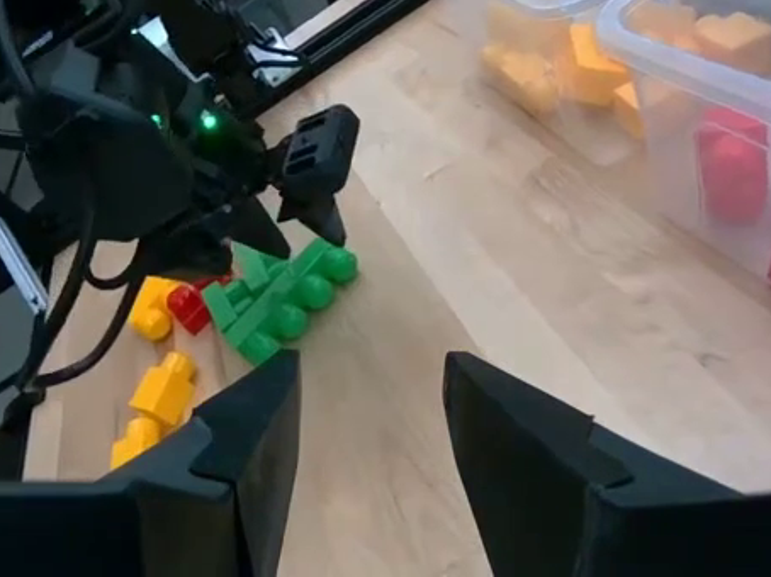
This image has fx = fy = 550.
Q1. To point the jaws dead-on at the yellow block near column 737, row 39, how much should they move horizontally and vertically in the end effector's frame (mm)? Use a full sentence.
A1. Move the gripper 254 mm to the right and 75 mm up.

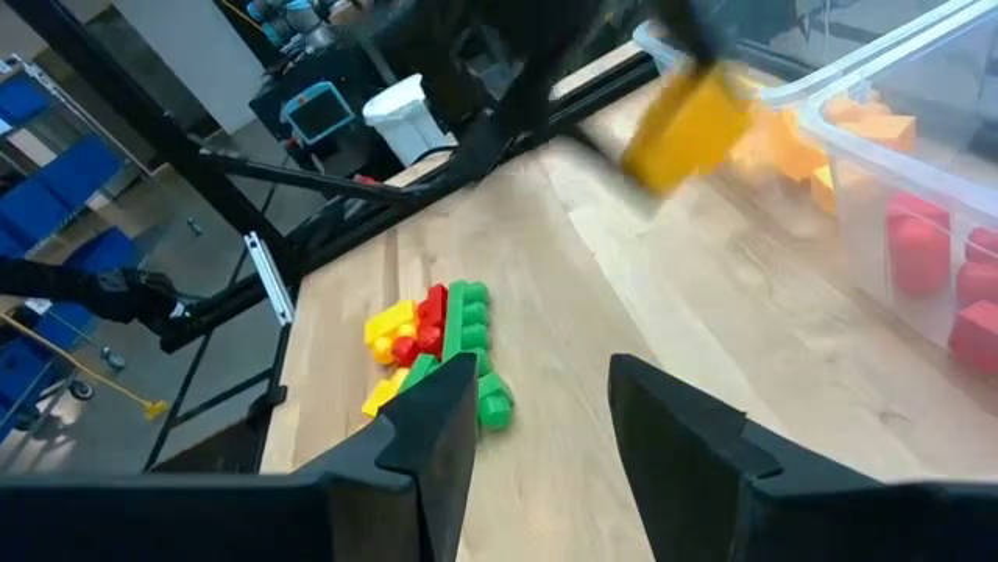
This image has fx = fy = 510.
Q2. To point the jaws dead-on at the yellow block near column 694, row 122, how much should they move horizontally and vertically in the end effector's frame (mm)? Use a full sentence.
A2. Move the gripper 83 mm to the right and 43 mm up.

